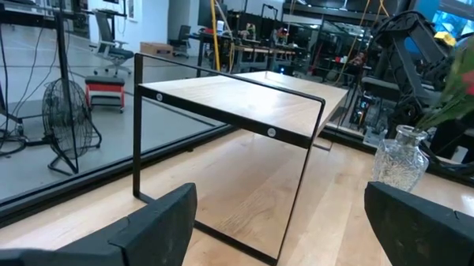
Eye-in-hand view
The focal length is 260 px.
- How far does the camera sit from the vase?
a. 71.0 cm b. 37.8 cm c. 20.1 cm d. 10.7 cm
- b.
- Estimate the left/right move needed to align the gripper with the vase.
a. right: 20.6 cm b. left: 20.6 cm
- a.
